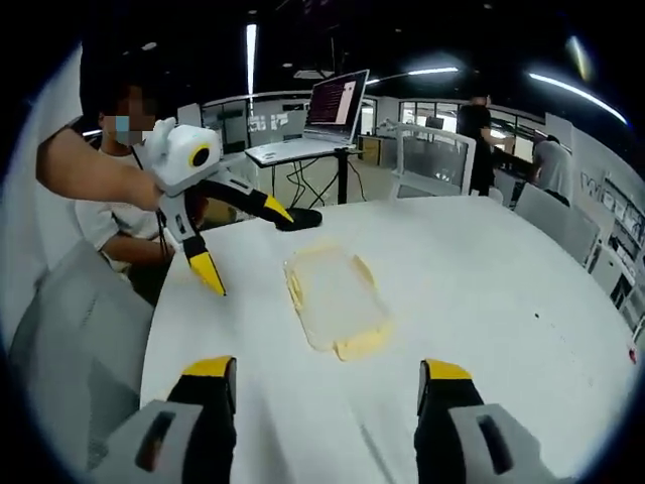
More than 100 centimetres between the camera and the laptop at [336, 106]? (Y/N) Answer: N.
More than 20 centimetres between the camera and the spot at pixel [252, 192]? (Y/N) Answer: Y.
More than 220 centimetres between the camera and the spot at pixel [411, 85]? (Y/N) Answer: Y.
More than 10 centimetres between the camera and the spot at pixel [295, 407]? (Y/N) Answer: Y.
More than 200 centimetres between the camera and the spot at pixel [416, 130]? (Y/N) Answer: N.
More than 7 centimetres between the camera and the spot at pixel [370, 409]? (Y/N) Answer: Y.
